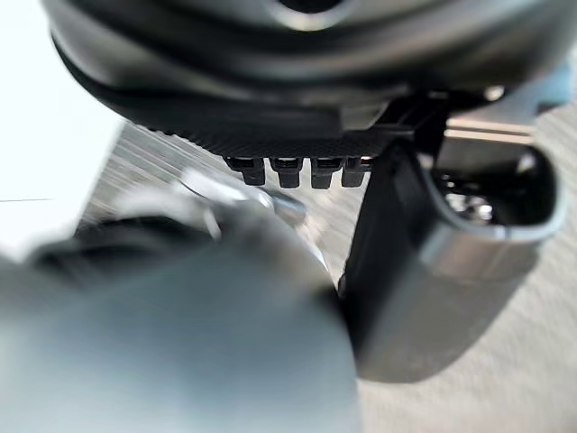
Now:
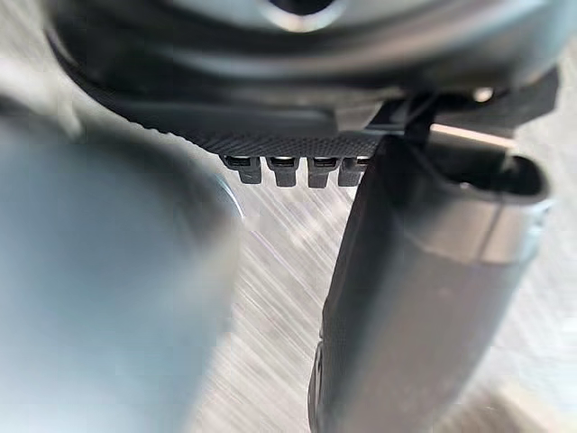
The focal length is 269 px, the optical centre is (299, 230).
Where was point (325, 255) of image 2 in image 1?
hidden
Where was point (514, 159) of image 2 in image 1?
on the gripper
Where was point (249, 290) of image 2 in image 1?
hidden
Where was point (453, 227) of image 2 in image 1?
moved
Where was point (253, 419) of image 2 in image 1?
out of view
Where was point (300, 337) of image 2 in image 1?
hidden
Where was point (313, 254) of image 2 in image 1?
hidden
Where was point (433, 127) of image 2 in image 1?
moved
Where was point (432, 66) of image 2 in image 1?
on the gripper
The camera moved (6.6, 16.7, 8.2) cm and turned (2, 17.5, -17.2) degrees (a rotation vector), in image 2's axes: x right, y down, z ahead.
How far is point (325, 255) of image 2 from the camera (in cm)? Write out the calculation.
In image 1: hidden, so can't triangulate
Depth by eye ≈ 66.8 cm
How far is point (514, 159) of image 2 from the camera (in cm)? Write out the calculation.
In image 1: it moves with the camera, so can't triangulate
Depth by eye ≈ 4.6 cm
